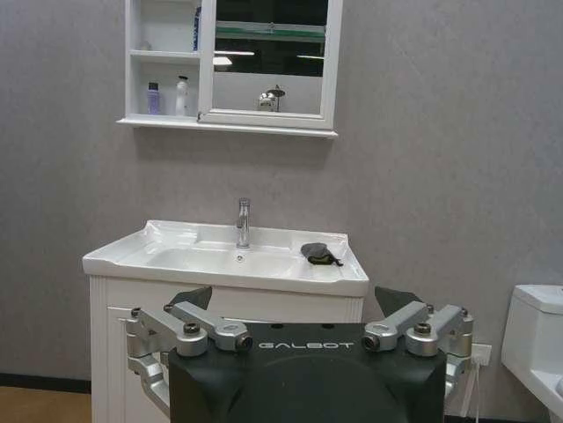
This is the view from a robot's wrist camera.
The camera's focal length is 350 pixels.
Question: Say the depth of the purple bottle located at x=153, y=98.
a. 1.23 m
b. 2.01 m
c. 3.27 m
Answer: a. 1.23 m

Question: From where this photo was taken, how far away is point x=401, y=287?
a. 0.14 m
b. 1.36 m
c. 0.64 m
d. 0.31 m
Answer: b. 1.36 m

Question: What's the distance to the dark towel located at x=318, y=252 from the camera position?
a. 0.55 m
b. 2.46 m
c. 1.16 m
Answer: c. 1.16 m

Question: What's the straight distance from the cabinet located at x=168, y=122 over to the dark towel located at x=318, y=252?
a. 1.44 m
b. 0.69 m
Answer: b. 0.69 m

